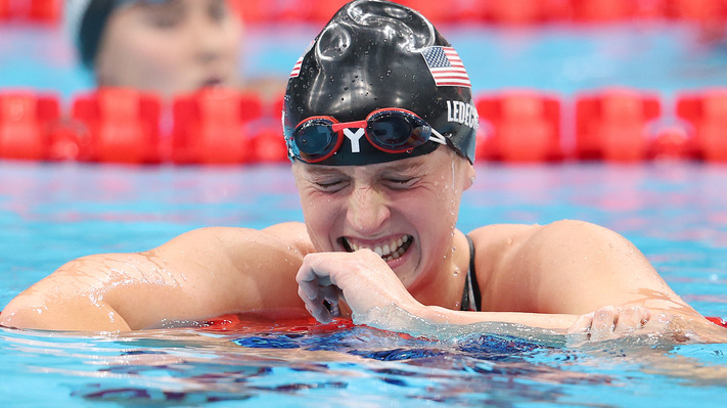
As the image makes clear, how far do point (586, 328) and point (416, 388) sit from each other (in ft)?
2.18

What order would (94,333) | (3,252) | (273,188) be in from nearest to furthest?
1. (94,333)
2. (3,252)
3. (273,188)

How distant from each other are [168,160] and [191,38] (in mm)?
1667

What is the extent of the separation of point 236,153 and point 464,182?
300 inches

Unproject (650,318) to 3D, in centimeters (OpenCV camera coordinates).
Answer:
(85, 34, 301)

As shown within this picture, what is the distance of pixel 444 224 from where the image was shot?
342 cm

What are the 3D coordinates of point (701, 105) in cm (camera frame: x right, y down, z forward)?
(382, -111, 1144)

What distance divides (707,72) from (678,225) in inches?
387

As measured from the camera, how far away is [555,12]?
17.2 meters

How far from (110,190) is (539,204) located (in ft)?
12.0

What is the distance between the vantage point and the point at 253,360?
287 cm

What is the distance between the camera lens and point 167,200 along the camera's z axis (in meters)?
8.15

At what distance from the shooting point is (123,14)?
1163cm

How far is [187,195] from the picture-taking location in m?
8.50

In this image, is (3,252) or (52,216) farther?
(52,216)

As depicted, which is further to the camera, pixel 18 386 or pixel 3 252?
pixel 3 252

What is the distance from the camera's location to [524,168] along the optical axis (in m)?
10.9

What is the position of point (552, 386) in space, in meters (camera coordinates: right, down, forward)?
(0.50, 0.48, 2.65)

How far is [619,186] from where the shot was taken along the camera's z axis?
9227mm

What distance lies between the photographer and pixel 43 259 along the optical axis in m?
5.58

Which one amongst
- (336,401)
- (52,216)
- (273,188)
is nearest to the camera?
(336,401)

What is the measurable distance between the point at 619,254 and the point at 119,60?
31.7ft

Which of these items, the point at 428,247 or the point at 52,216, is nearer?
the point at 428,247
